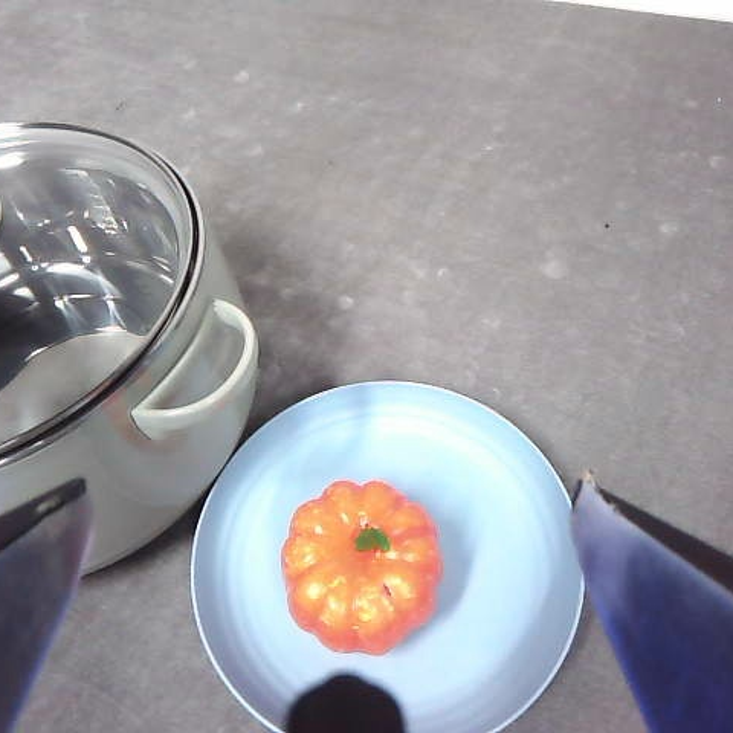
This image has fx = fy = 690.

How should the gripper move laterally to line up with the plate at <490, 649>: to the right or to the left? right
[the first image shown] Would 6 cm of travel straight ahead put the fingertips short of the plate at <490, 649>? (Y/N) Y.
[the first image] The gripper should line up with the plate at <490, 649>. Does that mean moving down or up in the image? down
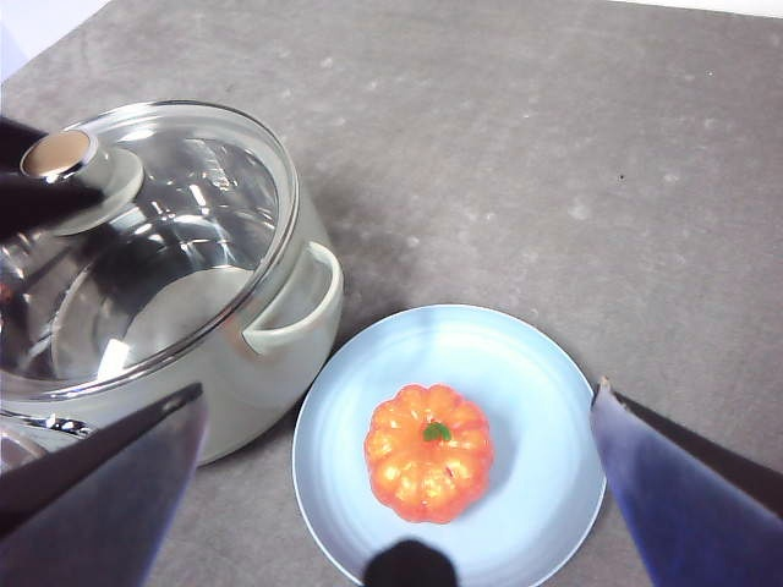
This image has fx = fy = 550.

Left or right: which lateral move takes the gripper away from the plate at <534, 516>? left
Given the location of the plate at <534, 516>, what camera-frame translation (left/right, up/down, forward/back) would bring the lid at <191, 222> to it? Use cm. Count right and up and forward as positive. (+25.0, -19.3, -10.7)
